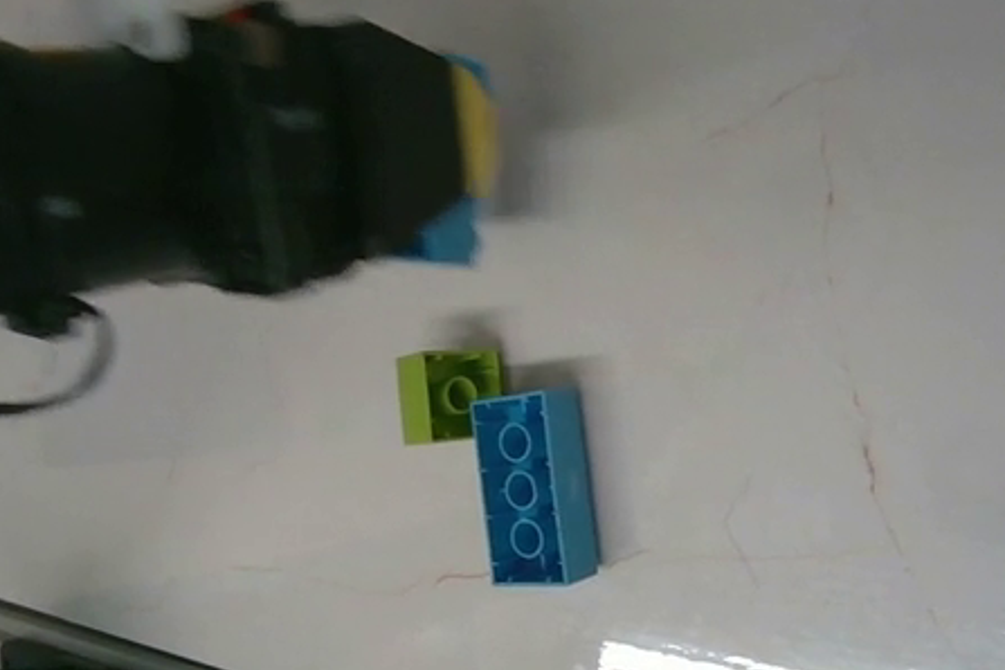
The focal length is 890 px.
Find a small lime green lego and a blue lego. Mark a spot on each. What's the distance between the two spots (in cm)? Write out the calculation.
Small lime green lego: at (439, 381), depth: about 31.0 cm
Blue lego: at (529, 435), depth: about 29.3 cm
Difference in the image plane: about 3.6 cm
Depth difference = 31.0 - 29.3 = 1.7 cm
Straight-line distance = sqrt(difference in the image plane^2 + depth difference^2) = sqrt(3.6^2 + 1.7^2) = 4.0 cm
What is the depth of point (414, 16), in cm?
34.1
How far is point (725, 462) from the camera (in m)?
0.274
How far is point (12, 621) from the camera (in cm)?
57.2
